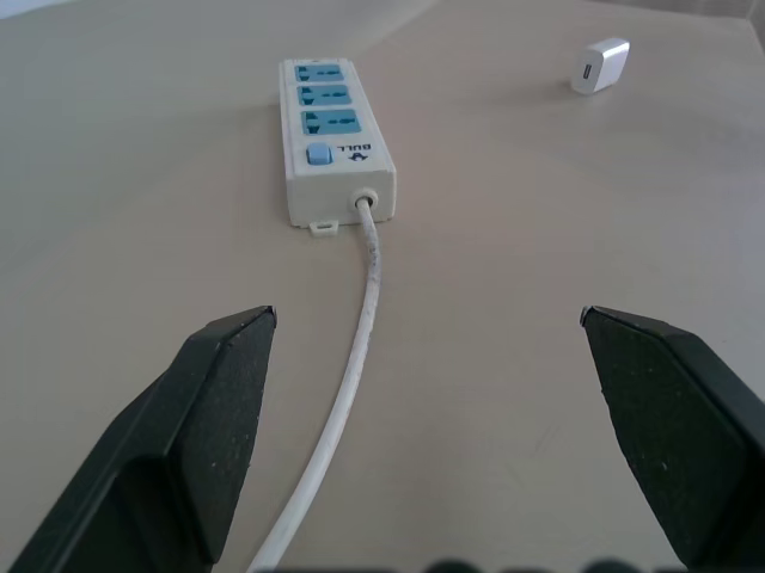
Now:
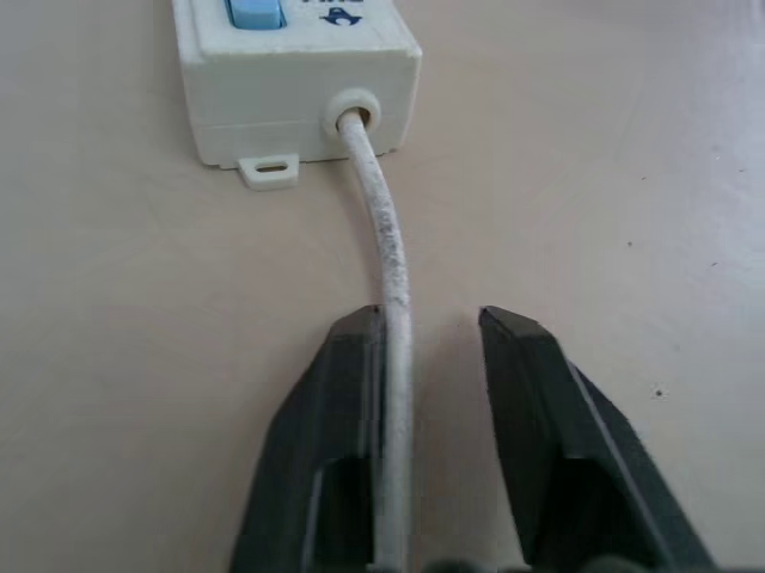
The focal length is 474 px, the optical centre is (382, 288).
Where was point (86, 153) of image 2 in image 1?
[350, 317]
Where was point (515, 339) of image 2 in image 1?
on the gripper
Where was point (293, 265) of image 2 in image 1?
[483, 391]
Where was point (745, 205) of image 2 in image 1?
out of view
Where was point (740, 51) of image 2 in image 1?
out of view
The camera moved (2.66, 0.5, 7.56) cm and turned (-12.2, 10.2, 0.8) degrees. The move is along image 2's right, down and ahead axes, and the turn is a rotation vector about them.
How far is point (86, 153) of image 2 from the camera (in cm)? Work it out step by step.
Same point in image 1: (350, 317)
Lens distortion: small
Without the rotation = (350, 317) rotated by (12.2, -10.2, -0.8) degrees = (262, 216)
Disparity in x = 262 - 86 = 176 px
Pixels from centre = 262 - 382 = -120 px
Depth = (focal length * move right - pixels from centre * move ahead) / disparity = (474 * 2.66 - (-120) * 7.56) / 176 = (1260.84 - (-907.2)) / 176 = 2168.04 / 176 = 12.3 cm
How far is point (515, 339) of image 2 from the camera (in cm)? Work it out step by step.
Same point in image 1: it moves with the camera, so can't triangulate
Depth ~ 7.5 cm
